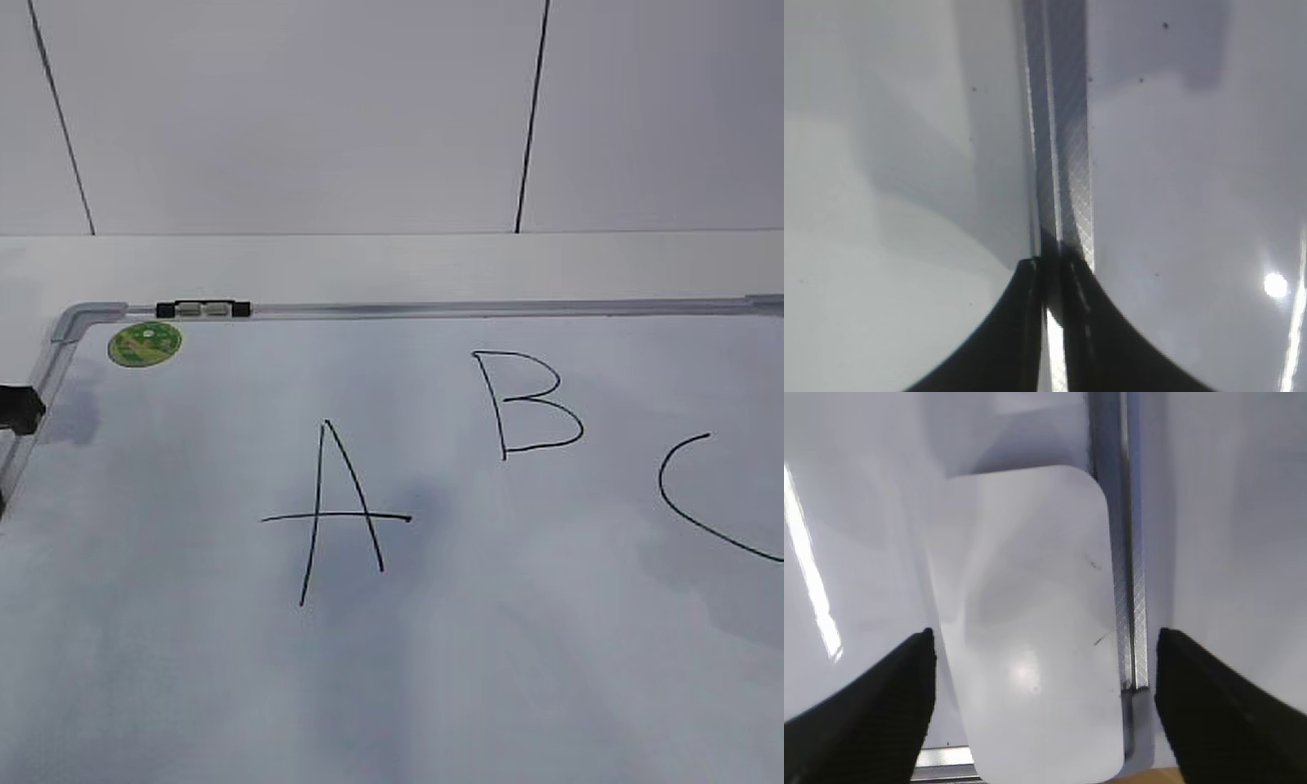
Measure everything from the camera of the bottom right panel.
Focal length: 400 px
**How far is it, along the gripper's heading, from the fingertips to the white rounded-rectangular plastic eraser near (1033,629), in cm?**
1.9 cm

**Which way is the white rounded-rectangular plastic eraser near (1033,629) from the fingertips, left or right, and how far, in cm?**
Left by 0.3 cm

